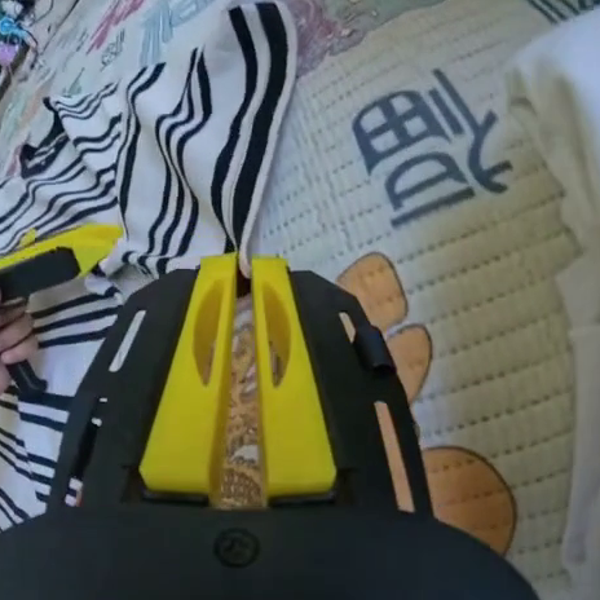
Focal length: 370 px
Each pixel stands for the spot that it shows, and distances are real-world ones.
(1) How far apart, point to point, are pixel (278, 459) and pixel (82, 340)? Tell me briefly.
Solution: Roughly 0.249m in a straight line.
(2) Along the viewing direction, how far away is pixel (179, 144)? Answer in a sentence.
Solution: That's 0.218m.
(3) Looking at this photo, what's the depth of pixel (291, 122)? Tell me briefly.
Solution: Estimated at 0.189m.
